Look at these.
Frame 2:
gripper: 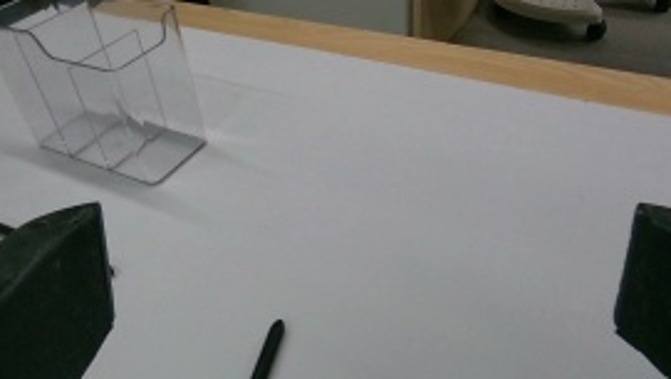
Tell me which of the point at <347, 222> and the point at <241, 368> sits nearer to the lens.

The point at <241, 368>

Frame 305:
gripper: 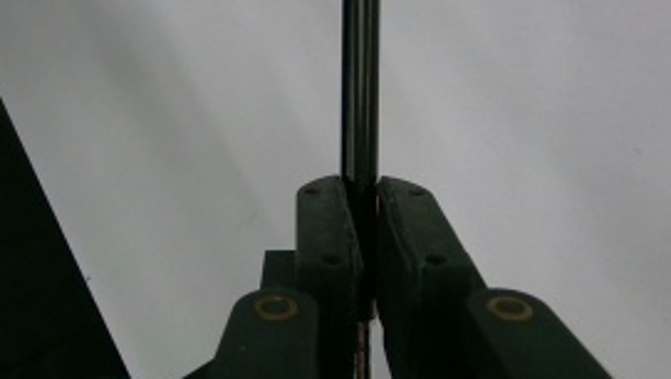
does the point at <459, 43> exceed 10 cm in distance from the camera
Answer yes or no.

Yes

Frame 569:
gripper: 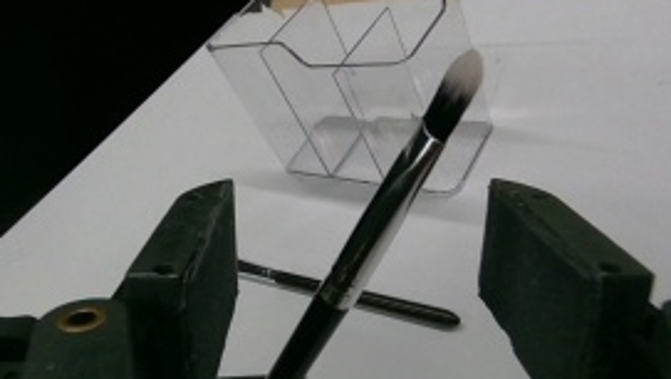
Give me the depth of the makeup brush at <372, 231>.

9.7 cm

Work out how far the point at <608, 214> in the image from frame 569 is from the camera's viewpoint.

24.1 cm

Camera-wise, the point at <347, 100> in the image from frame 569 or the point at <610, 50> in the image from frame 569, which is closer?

The point at <347, 100> in the image from frame 569

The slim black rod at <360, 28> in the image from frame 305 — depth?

8.6 cm

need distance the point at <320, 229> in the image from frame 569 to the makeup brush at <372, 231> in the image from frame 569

21.2 cm

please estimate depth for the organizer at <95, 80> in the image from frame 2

30.9 cm

